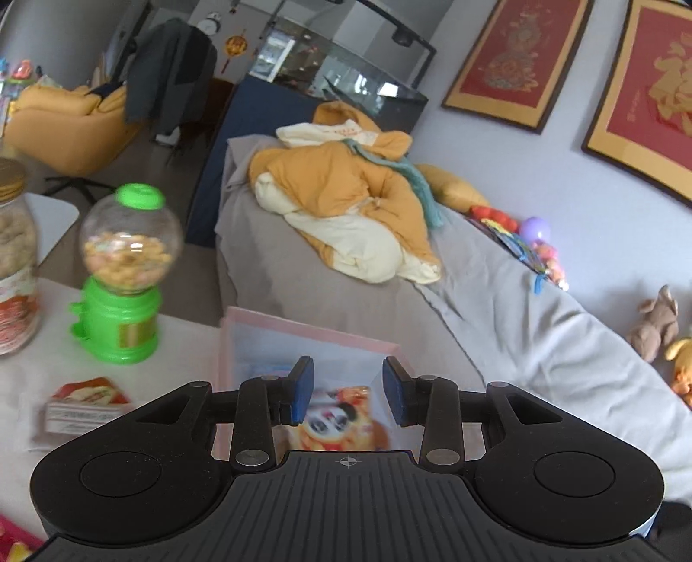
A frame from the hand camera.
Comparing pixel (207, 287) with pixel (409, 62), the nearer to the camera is pixel (207, 287).
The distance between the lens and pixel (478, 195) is 1165 mm.
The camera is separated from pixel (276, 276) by 733 mm.
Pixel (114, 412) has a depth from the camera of 173 mm.
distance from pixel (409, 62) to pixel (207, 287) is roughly 1897 mm
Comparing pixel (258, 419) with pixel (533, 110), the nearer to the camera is pixel (258, 419).
